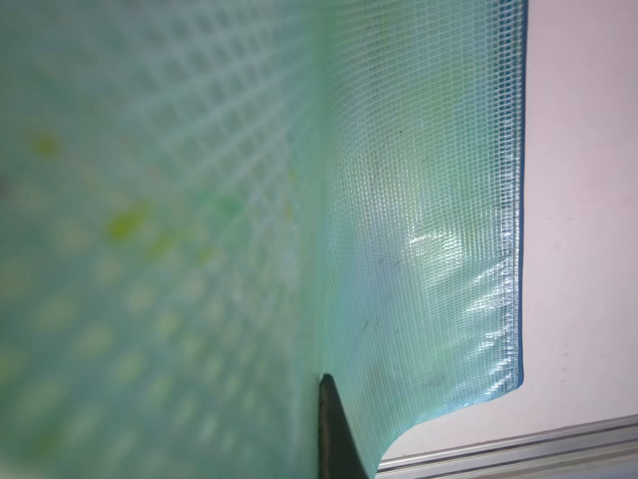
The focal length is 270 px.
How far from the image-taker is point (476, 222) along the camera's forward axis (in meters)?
0.171

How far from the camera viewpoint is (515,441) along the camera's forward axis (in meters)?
0.297

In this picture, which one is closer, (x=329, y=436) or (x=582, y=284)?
(x=329, y=436)

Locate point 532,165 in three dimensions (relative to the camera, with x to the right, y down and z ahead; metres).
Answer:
(0.137, -0.045, 0.169)

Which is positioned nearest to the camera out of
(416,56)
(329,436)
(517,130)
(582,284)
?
(329,436)

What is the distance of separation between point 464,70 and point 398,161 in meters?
0.052

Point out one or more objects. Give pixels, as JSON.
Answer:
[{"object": "lifted mesh", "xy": [418, 207]}]

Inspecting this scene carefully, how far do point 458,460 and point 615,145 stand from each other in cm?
31.7

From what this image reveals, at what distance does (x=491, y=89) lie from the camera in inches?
5.57

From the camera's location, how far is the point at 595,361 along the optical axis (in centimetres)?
25.3

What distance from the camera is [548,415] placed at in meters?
0.284

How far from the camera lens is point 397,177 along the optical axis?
0.151 meters

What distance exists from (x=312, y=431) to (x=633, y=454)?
508mm

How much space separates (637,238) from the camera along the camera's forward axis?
0.198 meters

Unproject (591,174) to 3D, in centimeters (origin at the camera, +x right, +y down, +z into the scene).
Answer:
(18.2, -4.1, 17.6)

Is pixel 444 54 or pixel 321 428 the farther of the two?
pixel 444 54

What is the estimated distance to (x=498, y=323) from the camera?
21.3cm

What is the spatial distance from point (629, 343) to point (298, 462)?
34.9cm
